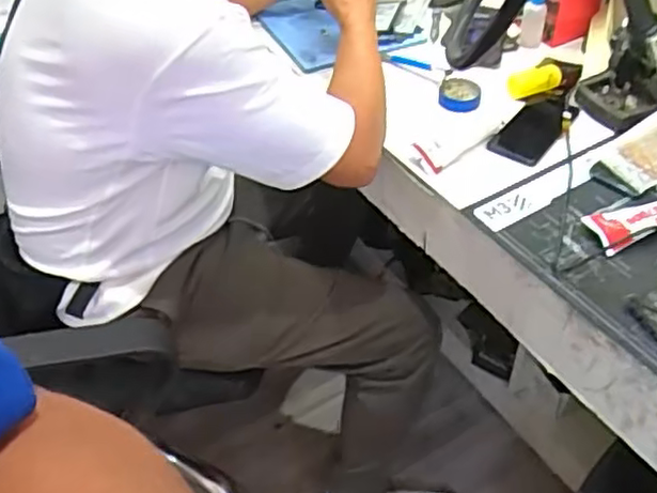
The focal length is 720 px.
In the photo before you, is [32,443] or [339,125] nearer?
[32,443]

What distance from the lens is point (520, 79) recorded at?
1.00m

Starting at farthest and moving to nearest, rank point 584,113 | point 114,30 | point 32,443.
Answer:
point 584,113
point 114,30
point 32,443

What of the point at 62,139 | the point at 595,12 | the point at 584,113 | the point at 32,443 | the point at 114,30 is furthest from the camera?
the point at 595,12

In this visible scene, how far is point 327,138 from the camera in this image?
84.6cm

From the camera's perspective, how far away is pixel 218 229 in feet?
3.44

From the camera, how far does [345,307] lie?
1034 millimetres

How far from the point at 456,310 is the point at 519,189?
2.502 ft

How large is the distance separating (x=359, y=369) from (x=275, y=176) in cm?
35.6

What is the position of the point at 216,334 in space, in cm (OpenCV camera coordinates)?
(-15.7, 12.3, 101.4)

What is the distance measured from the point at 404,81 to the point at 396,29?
4.25 inches

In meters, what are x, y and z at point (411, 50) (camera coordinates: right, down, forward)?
(0.133, -0.311, 1.135)

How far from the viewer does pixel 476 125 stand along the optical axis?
967mm

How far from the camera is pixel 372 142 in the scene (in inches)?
35.86

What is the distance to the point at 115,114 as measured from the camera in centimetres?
80.0

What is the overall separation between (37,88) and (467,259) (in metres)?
0.53

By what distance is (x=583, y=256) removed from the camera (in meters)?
0.79

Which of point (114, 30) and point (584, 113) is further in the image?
point (584, 113)

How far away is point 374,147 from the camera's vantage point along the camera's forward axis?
912 millimetres

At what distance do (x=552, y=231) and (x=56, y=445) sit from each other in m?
0.68

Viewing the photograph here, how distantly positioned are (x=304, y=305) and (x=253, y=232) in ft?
0.57

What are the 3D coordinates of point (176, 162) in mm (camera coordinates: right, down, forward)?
(-185, -103, 888)
